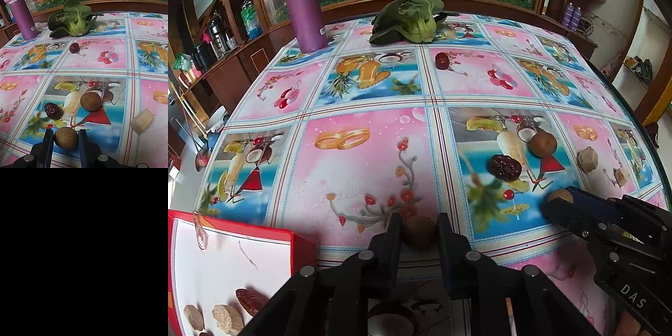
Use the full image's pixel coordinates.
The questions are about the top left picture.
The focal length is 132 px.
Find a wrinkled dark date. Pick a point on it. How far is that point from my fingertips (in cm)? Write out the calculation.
Where the fingertips would meet: pixel (66, 135), depth ≈ 12.9 cm
Wrinkled dark date: pixel (52, 111), depth ≈ 16.2 cm
Ahead = object depth - fingertip depth = 16.2 - 12.9 = 3.3 cm
Right of the fingertips ≈ -1.7 cm
Down from the fingertips ≈ -2.1 cm
Straight-line distance = sqrt(ahead^2 + right^2 + down^2) = sqrt(3.3^2 + (-1.7)^2 + (-2.1)^2) = 4.3 cm
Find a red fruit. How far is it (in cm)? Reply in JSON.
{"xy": [74, 48], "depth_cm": 26.6}
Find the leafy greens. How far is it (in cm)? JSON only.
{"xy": [73, 18], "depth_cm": 29.3}
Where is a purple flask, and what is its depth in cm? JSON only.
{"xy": [22, 16], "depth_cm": 38.2}
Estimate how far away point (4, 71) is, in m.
0.318
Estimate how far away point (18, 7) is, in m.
0.355
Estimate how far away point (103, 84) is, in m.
0.187
